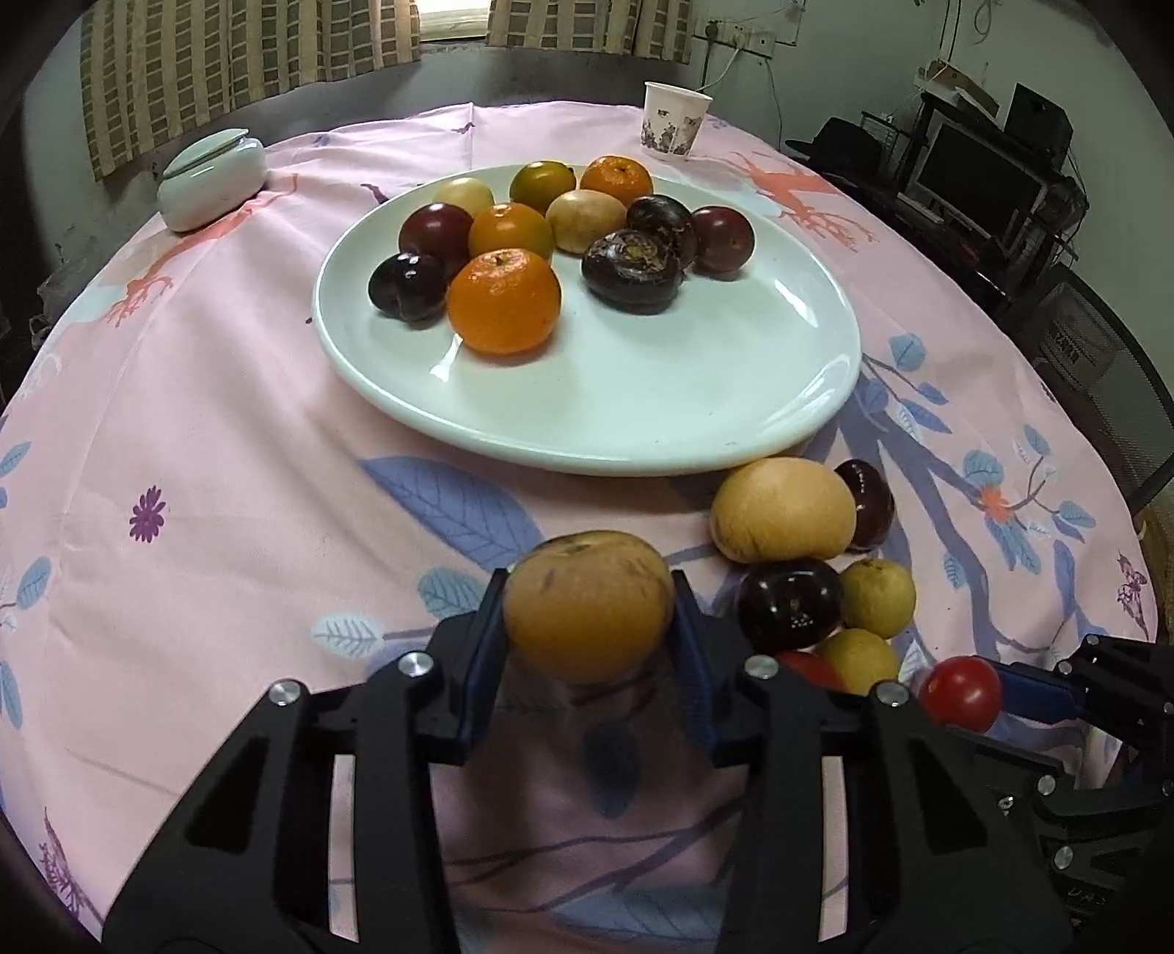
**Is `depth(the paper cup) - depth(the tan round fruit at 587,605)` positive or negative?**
Positive

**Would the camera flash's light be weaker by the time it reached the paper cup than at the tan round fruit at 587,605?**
Yes

